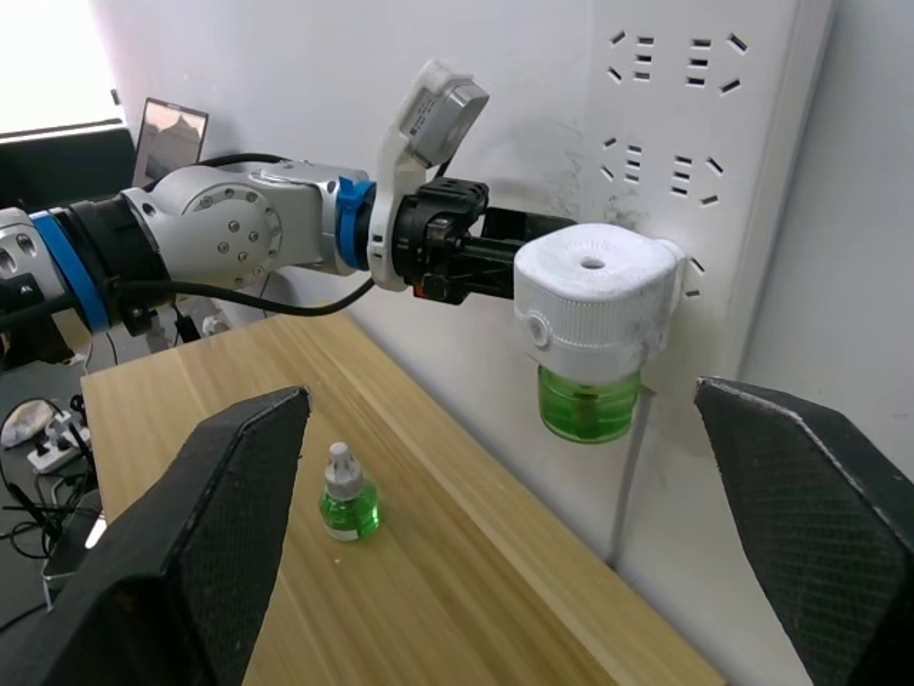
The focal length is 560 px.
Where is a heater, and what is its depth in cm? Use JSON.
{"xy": [593, 293], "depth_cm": 19.6}
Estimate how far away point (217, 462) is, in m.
0.07
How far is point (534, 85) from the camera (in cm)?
31.4
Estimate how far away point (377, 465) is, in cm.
46.7
